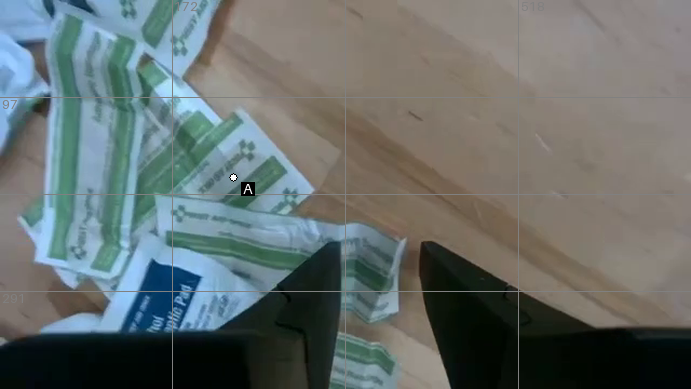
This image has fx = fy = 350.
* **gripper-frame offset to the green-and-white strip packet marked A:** left by 48 millimetres, up by 22 millimetres and forward by 10 millimetres
